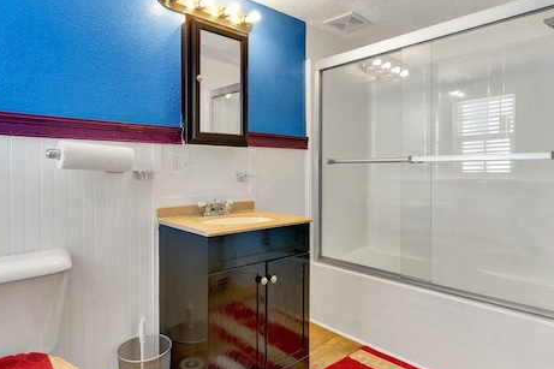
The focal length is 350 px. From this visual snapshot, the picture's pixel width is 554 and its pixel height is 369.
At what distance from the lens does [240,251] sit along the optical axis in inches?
63.4

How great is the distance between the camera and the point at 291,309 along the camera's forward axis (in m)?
1.86

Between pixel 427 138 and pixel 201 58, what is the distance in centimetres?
162

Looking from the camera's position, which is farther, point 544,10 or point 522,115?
point 522,115

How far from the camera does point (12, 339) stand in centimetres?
123

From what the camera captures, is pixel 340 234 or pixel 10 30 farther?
pixel 340 234

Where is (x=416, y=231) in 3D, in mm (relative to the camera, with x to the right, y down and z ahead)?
(997, 335, 2604)

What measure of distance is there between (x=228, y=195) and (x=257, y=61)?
915 millimetres

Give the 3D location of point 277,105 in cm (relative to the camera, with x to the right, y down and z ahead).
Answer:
(-1, -56, 246)

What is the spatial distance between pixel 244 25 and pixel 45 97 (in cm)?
121

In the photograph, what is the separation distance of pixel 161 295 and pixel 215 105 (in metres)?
1.07

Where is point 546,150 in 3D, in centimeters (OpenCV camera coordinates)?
(158, -20, 217)

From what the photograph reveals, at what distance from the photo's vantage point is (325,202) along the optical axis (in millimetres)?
2804

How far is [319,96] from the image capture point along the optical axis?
2.71 m

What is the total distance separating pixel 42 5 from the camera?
1.42 metres

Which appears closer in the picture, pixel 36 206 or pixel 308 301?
pixel 36 206

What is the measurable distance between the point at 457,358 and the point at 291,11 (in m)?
2.34

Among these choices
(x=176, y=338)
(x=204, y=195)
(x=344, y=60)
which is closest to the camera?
(x=176, y=338)

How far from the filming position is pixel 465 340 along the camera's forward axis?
6.27ft

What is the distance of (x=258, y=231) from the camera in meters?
1.69

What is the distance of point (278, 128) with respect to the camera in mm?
2485

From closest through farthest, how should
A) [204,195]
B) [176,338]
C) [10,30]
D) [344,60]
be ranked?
[10,30] < [176,338] < [204,195] < [344,60]

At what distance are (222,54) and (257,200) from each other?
37.1 inches
